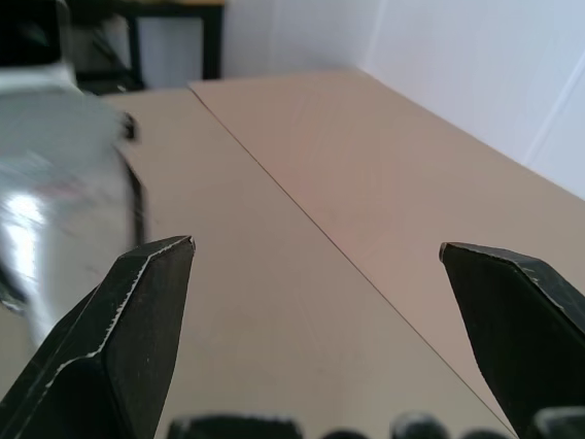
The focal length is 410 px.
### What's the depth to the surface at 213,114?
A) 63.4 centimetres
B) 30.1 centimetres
A)

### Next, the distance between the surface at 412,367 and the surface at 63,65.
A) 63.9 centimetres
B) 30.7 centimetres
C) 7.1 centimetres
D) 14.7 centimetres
B)

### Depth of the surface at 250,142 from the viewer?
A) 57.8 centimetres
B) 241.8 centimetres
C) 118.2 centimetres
A)

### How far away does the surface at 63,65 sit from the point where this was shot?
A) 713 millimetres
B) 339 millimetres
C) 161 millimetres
C)

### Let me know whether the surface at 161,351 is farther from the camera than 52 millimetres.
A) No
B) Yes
B)

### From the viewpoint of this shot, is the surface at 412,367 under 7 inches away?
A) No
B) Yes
A)

